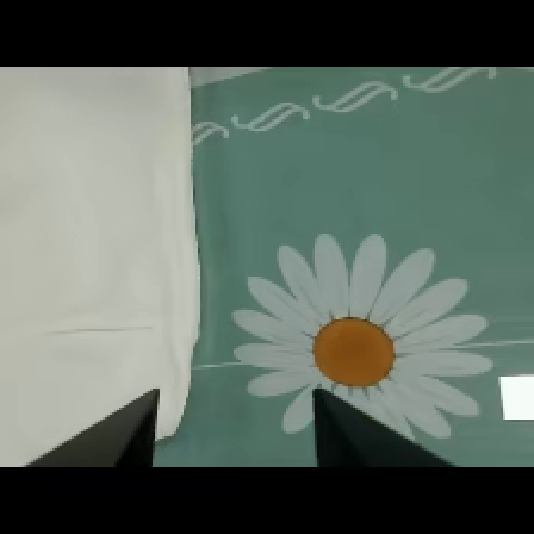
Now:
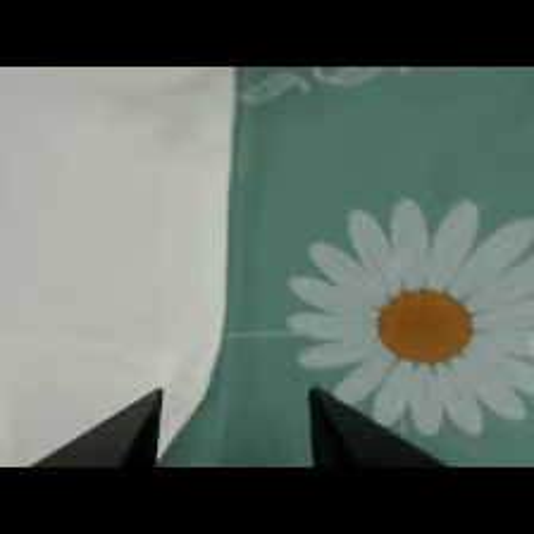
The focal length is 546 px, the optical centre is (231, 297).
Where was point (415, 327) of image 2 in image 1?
[346, 352]
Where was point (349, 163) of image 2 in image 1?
[274, 206]
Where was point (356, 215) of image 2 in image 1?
[283, 250]
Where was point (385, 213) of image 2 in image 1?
[308, 247]
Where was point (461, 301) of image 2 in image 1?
[381, 327]
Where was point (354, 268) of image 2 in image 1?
[287, 299]
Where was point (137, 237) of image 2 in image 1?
[98, 279]
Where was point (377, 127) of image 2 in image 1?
[295, 175]
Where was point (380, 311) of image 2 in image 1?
[314, 339]
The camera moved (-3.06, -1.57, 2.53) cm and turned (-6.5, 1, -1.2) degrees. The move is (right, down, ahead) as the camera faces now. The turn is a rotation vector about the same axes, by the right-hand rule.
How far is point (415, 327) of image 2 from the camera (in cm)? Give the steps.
Match in image 1: (346, 352)
Lens distortion: small
With the camera's turn undone = (346, 352) rotated by (6.5, -1, 1.2) degrees = (335, 292)
Shift in x = 335 - 415 = -80 px
Pixels from centre = 335 - 231 = 104 px
Depth = (focal length · move right - pixels from centre · move ahead) / shift = (546 · (-3.06) - 104 · 2.53) / (-80) = (-1670.76 - 263.12) / (-80) = -1933.88 / (-80) = 24.2 cm
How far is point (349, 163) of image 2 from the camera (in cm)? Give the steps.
Match in image 1: (274, 206)
Lens distortion: small
With the camera's turn undone = (274, 206) rotated by (6.5, -1, 1.2) degrees = (268, 142)
Shift in x = 268 - 349 = -81 px
Pixels from centre = 268 - 231 = 37 px
Depth = (focal length · move right - pixels from centre · move ahead) / shift = (546 · (-3.06) - 37 · 2.53) / (-81) = (-1670.76 - 93.61) / (-81) = -1764.37 / (-81) = 21.8 cm
